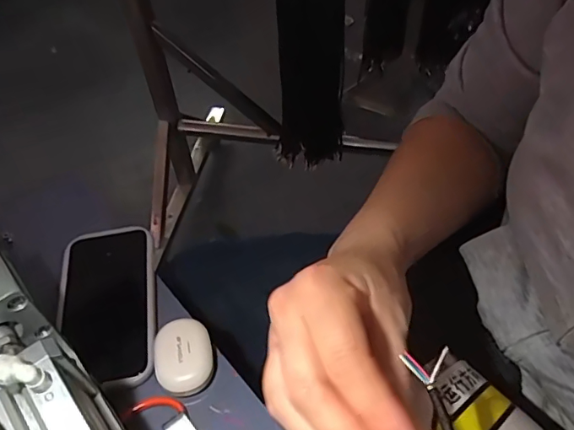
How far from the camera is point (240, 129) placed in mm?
1124

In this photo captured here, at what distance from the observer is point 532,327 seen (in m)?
0.286

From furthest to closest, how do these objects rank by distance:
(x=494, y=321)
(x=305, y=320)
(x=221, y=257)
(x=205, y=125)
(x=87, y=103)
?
1. (x=87, y=103)
2. (x=205, y=125)
3. (x=221, y=257)
4. (x=494, y=321)
5. (x=305, y=320)

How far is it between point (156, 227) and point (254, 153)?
376 millimetres

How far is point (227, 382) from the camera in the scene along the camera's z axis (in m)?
0.389

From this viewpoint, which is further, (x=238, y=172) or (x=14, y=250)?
(x=238, y=172)

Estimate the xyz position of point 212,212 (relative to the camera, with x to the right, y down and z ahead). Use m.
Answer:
(-0.202, -0.006, 1.343)

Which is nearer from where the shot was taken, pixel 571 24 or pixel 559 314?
pixel 571 24

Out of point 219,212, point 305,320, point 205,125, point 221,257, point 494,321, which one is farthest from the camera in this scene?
point 219,212

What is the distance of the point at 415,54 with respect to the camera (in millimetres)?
1230

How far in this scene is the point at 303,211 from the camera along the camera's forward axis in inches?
56.74

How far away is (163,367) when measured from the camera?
1.237 feet

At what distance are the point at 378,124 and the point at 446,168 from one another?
1.213 m

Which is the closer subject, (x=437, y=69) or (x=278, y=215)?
(x=437, y=69)

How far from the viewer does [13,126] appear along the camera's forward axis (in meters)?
1.624

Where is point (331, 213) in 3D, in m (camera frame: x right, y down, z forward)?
(0.130, -0.004, 1.458)

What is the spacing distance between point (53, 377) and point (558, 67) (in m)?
0.278

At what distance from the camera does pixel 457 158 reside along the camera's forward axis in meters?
0.315

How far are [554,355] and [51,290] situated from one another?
0.391 m

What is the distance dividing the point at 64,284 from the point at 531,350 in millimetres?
377

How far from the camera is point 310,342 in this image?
0.657 ft

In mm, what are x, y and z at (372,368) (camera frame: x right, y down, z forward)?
(33, 58, 188)

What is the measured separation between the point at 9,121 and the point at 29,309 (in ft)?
5.239
